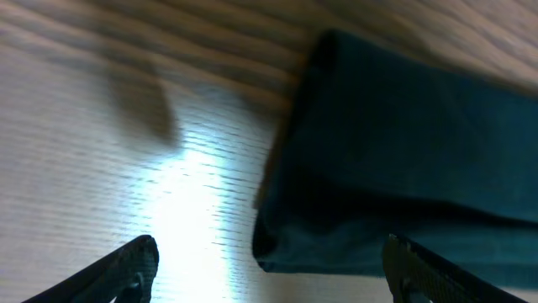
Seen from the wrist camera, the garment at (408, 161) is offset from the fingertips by 79 millimetres to the right.
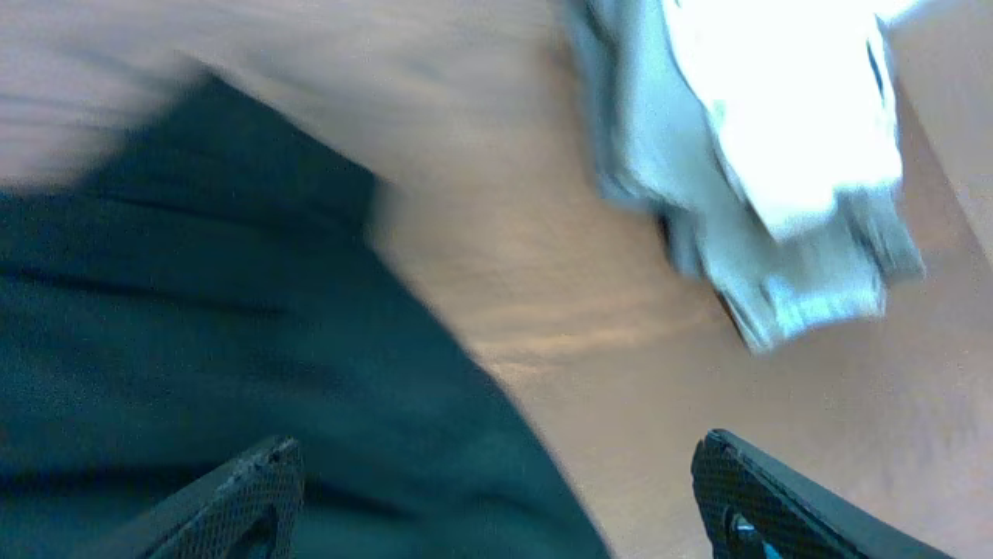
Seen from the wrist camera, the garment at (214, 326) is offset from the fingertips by 163 millimetres to the left.
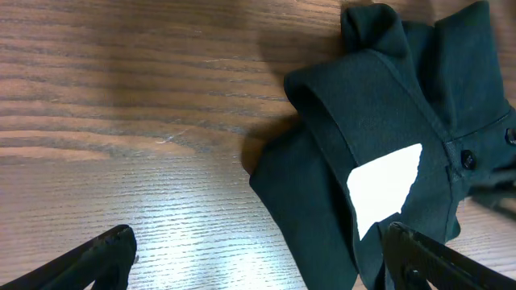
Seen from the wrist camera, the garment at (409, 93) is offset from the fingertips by 94 millimetres to the right.
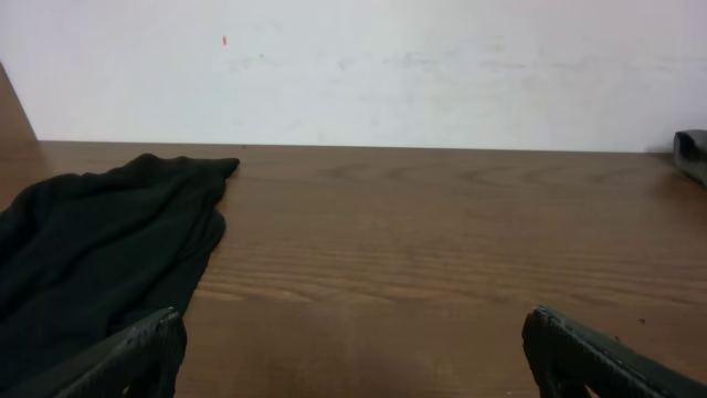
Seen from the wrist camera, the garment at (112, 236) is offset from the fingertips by 237 millimetres to the left.
